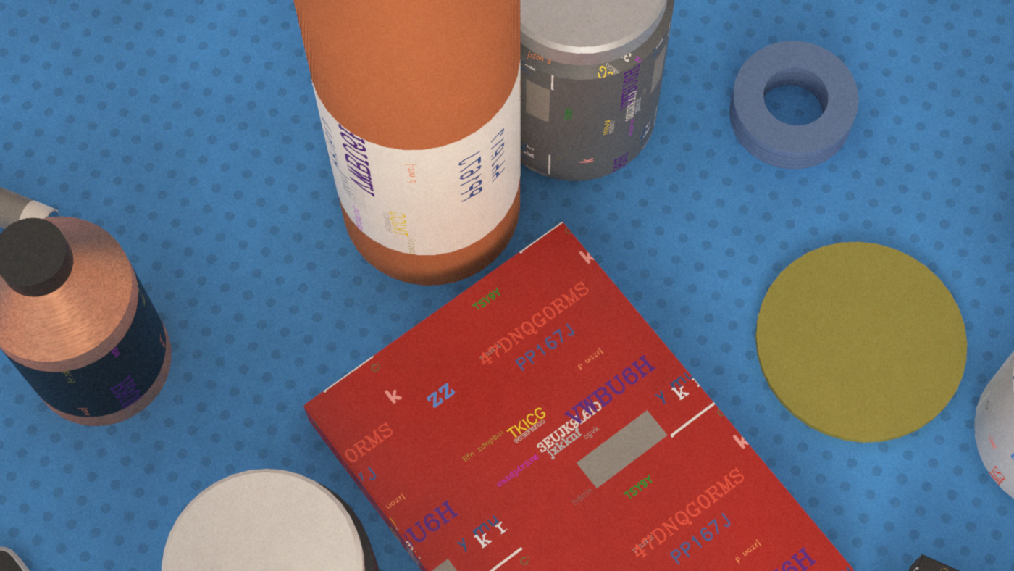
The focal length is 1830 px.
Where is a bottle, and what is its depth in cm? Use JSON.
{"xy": [80, 321], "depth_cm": 77.1}
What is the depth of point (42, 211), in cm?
88.7
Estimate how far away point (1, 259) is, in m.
0.748
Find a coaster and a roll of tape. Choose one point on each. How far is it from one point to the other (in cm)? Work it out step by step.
Coaster: pixel (861, 342), depth ≈ 87.5 cm
Roll of tape: pixel (805, 74), depth ≈ 91.5 cm
Difference across the image ≈ 13.4 cm
Depth difference = 91.5 - 87.5 = 4.0 cm
Total distance = √(difference across the image² + depth difference²) = √(13.4² + 4.0²) = 14.0 cm
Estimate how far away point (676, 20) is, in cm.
94.2
